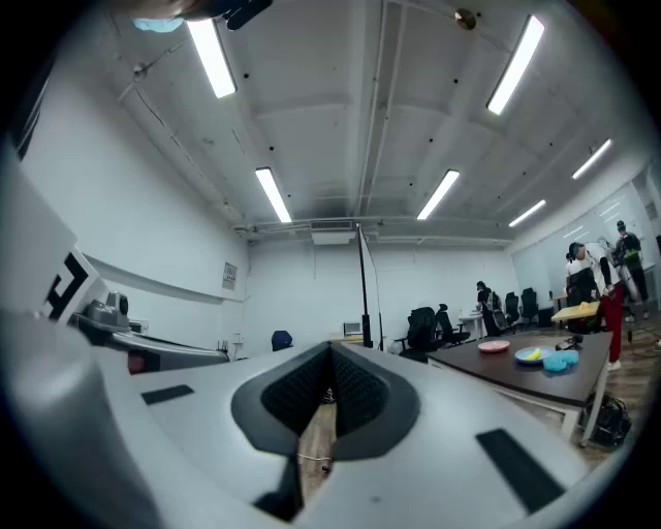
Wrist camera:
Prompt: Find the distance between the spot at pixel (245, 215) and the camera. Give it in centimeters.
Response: Depth: 311.6 cm.

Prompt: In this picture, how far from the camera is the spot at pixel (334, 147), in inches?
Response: Depth: 80.4 in.

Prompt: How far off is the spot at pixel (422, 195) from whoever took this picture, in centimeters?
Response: Approximately 313.8 cm.

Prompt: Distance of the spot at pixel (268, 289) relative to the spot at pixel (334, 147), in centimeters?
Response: Roughly 324.1 cm.

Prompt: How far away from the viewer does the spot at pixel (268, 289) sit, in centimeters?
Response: I'd say 357.0 cm.

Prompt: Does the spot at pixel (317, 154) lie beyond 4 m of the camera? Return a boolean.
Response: false

